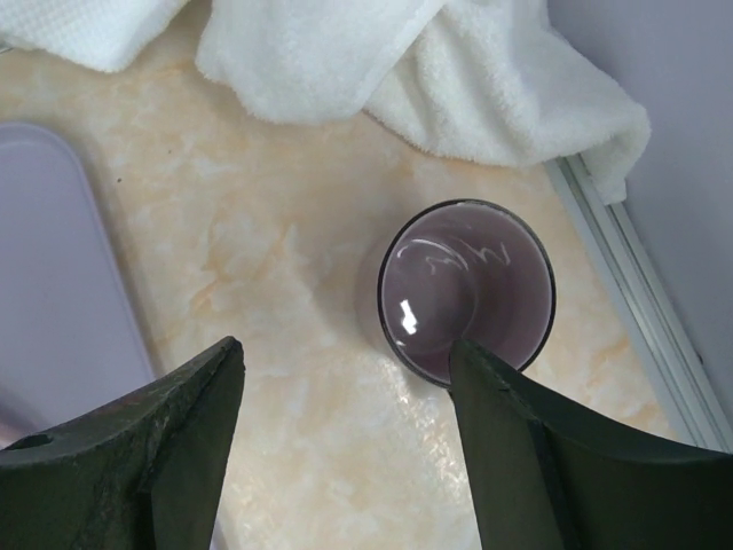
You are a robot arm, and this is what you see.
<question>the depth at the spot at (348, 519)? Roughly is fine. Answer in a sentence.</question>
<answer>It's roughly 12 in from the lens.</answer>
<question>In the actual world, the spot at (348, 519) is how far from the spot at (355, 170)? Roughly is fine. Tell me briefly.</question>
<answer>~8 in</answer>
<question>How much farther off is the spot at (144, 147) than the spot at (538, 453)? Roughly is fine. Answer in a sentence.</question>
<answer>My estimate is 8 in.</answer>
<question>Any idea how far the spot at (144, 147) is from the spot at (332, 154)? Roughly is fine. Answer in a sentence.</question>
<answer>The distance is about 4 in.</answer>
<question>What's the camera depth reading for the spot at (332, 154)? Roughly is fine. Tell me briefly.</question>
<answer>Approximately 12 in.</answer>
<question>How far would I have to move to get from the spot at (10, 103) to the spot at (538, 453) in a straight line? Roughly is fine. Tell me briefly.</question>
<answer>roughly 13 in</answer>
